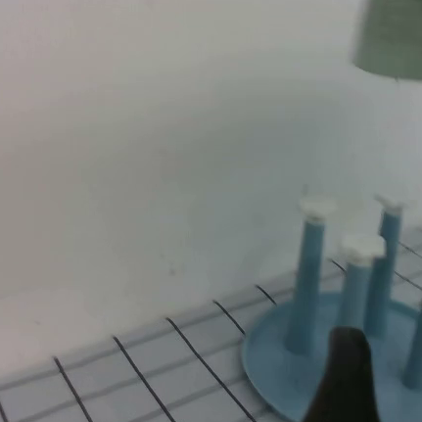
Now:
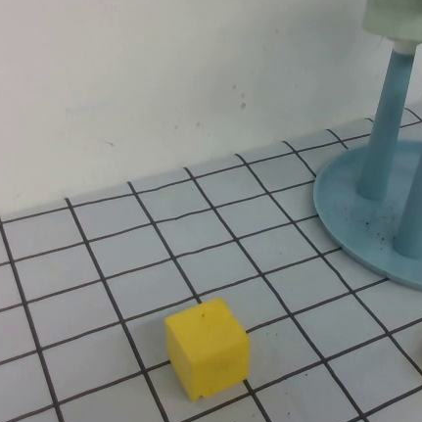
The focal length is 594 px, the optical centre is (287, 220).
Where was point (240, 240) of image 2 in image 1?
[168, 409]
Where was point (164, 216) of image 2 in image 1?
[89, 391]
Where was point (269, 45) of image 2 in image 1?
[192, 216]
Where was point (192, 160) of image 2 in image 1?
[122, 326]
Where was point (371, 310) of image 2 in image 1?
out of view
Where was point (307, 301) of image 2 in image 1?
out of view
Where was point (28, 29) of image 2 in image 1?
out of view
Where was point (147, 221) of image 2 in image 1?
[73, 399]
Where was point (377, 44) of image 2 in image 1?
[294, 207]
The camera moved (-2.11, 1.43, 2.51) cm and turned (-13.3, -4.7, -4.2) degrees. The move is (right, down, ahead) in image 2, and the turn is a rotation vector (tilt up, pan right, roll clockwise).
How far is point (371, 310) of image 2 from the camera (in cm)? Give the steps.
Same point in image 1: out of view, so can't triangulate
Estimated depth ≈ 40.7 cm
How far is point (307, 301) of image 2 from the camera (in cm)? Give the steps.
Same point in image 1: out of view, so can't triangulate
Estimated depth ≈ 41.3 cm
